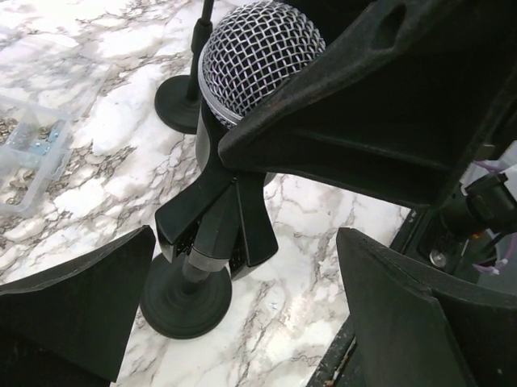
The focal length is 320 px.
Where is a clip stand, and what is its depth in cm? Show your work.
Pixel: (214, 225)
Edge pixels: (159, 208), (272, 255)
Apparent size = sqrt((272 - 159)^2 + (255 - 208)^2) = 122 px
True size: about 4.9 cm
Depth = focal length * true size / apparent size = 320 * 4.9 / 122 = 12.9 cm
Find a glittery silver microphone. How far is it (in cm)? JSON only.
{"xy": [264, 40], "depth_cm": 11.0}
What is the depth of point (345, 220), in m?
0.497
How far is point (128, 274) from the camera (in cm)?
11.9
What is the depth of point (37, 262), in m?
0.350
